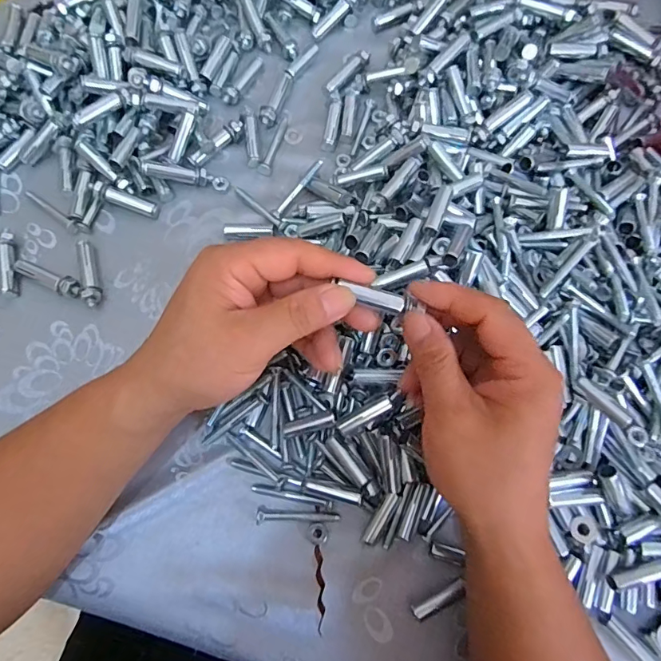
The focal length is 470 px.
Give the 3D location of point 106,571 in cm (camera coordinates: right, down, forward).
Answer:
(-14.9, 16.0, 30.6)

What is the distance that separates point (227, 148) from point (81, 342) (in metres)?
0.200

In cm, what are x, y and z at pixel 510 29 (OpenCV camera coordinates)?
(15.5, -26.0, 41.5)

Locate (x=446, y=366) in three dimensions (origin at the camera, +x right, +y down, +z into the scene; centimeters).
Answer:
(6.0, 1.9, 24.4)

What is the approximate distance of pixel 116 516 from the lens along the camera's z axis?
1.026 ft

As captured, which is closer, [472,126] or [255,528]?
[255,528]

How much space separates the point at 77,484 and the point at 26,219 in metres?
0.236

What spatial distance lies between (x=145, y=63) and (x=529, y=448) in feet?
1.351

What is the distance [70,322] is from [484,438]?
1.006 feet

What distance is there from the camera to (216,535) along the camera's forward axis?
31.4cm

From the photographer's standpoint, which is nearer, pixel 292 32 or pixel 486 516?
pixel 486 516

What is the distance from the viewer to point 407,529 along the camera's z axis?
30.9 cm

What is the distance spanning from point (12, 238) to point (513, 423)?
0.380 metres

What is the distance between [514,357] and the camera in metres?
0.234

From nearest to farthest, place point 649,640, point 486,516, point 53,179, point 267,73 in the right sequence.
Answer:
1. point 486,516
2. point 649,640
3. point 53,179
4. point 267,73

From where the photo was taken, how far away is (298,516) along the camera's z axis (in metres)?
0.319

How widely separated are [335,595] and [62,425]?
20.0 cm

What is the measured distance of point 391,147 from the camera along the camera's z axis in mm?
384

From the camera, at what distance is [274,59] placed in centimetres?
43.2

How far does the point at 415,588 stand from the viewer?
30.8 cm

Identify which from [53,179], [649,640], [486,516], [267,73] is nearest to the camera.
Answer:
[486,516]

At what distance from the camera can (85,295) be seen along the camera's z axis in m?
0.347
